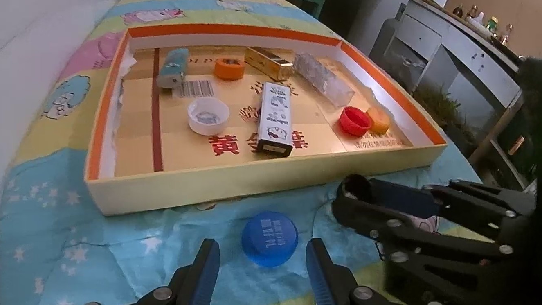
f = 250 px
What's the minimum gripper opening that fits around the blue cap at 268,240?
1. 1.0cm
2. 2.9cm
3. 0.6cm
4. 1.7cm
2. 2.9cm
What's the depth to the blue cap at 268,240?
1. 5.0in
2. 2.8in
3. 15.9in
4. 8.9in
1. 5.0in
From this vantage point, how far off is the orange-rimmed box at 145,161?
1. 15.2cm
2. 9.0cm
1. 15.2cm
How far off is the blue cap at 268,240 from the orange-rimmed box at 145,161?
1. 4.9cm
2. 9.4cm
2. 9.4cm
